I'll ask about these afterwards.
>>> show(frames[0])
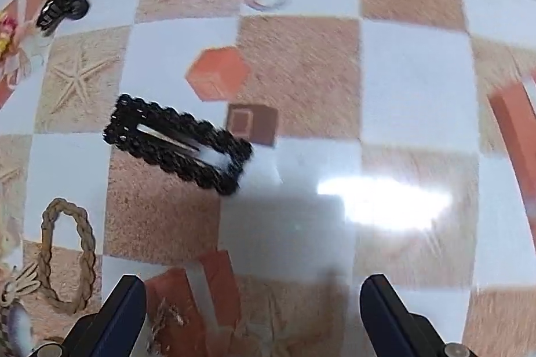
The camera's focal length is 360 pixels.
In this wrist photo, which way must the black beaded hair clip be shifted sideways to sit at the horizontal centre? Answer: Right
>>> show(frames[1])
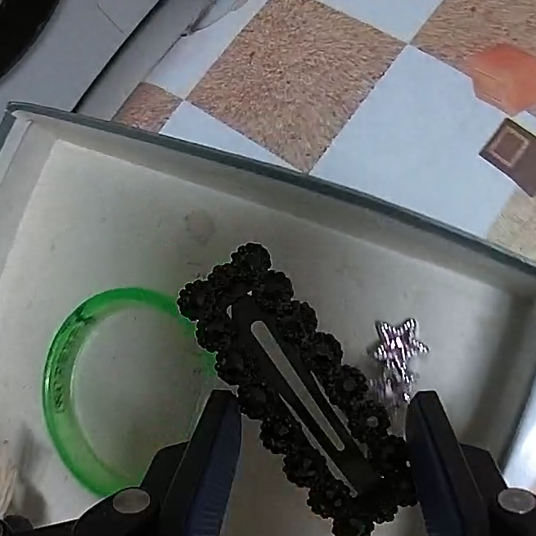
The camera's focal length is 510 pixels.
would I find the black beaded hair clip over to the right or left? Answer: Right
